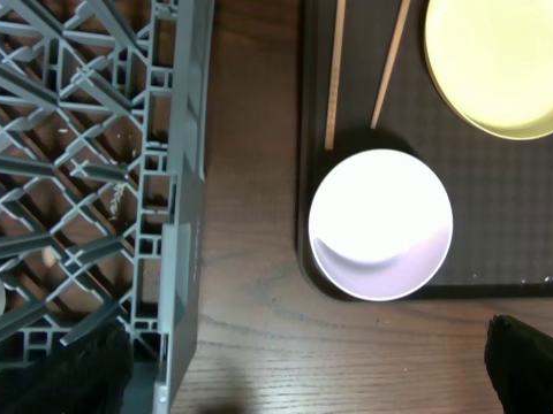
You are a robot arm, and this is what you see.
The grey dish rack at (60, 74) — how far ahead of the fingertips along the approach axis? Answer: 8.8 inches more.
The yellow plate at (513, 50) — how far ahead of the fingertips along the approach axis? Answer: 12.6 inches more.
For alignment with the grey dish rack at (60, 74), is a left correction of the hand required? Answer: yes
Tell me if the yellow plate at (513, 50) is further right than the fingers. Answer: yes
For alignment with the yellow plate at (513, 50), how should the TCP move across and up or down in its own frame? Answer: Shift 8.0 inches to the right and 2.0 inches up.
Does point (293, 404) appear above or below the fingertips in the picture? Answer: Point (293, 404) appears below the fingertips in the picture.
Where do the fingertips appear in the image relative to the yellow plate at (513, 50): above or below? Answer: In the image, the fingertips are below the yellow plate at (513, 50).
